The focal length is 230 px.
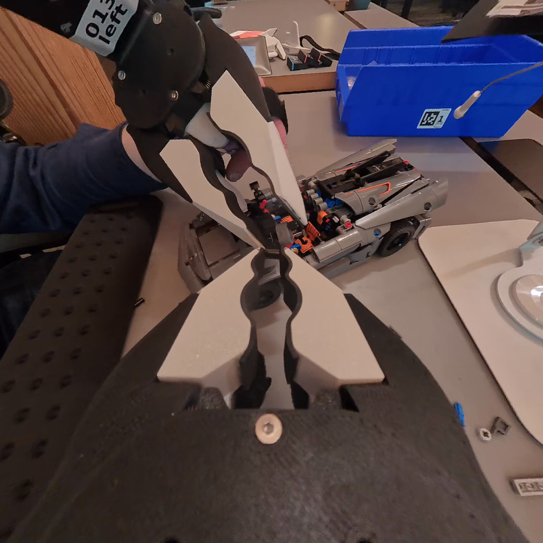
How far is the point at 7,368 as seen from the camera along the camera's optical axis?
7.54 inches

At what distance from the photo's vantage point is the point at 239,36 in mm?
621

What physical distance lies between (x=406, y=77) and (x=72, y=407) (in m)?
0.549

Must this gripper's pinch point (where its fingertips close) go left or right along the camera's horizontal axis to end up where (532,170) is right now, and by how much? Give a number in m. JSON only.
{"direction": "right", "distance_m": 0.395}

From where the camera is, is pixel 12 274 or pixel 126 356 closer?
pixel 126 356

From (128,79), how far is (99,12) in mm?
32

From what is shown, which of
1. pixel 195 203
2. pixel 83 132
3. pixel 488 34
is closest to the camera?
pixel 195 203

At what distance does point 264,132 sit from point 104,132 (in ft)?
0.944

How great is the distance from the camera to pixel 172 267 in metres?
0.270

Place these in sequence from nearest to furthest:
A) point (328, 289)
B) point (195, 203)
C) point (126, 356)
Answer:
point (126, 356)
point (328, 289)
point (195, 203)

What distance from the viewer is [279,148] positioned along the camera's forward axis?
14.1 cm

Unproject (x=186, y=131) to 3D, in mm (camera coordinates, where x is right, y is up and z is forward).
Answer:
(-63, 104, 170)

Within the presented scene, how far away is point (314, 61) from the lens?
525 millimetres

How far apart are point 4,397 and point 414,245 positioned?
41.4 cm

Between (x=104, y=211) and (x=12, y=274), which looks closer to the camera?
(x=104, y=211)

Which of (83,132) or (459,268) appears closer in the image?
(459,268)

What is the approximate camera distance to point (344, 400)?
0.061 meters

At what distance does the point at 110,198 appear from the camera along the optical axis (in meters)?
0.311

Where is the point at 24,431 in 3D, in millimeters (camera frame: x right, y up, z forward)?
(-180, -117, 166)

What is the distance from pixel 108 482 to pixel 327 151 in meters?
0.451

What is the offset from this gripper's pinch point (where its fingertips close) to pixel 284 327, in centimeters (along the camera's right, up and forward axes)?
(1.2, -7.0, 7.2)

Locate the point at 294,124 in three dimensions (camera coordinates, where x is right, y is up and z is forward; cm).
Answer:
(4.7, 29.4, 45.6)

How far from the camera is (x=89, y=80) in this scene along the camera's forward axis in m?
0.489

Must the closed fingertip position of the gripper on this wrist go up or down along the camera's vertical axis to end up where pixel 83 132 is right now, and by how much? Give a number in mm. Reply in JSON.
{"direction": "up", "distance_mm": 164}

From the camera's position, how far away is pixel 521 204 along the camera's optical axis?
0.304 m

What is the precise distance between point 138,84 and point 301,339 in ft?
0.623

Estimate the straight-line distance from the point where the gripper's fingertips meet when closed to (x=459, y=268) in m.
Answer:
0.229
